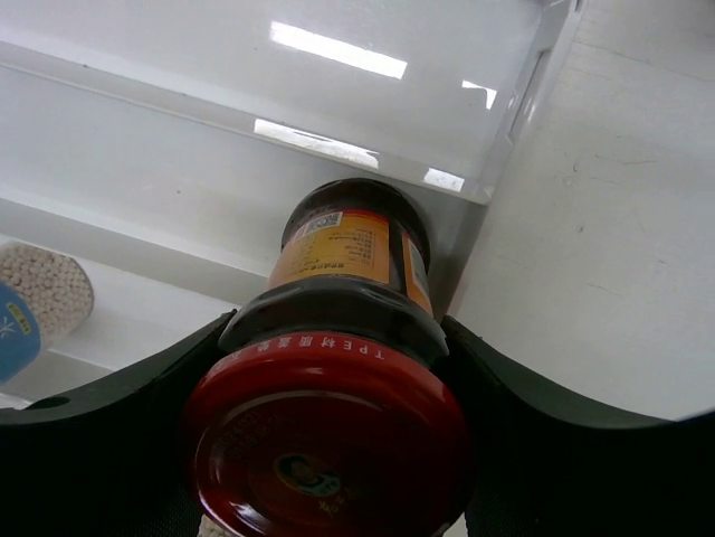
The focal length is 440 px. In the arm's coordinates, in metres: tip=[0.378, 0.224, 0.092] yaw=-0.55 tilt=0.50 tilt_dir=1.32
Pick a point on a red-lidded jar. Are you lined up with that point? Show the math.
Red-lidded jar: at (324, 431)
Going straight down, the gripper lands at: (339, 323)
Error right in the image ≈ 0.010 m, ignoring height (the point only appears left of the landing spot because of the viewpoint)
Error up in the image ≈ 0.011 m, ignoring height (the point only appears below the landing spot because of the viewpoint)
Image right, in the arm's axes = (cos(yaw), sin(yaw)) = (cos(-0.55), sin(-0.55)) = (0.853, -0.523)
Image up, in the arm's axes = (-sin(yaw), cos(yaw)) = (0.523, 0.853)
Move = error right × image right + error up × image up = 0.010 × (0.853, -0.523) + 0.011 × (0.523, 0.853) = (0.014, 0.004) m
Goal = tip + move = (0.378, 0.224) + (0.014, 0.004) = (0.392, 0.228) m
Distance to move = √(0.014² + 0.004²) = 0.015 m
Lined up (within 0.02 m)? 0.015 < 0.02, so yes
